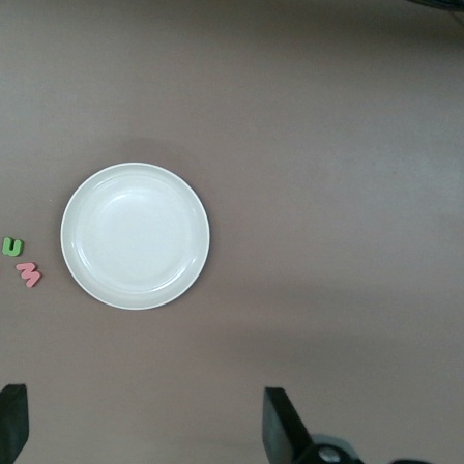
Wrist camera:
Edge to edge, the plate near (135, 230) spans 19.6 cm.
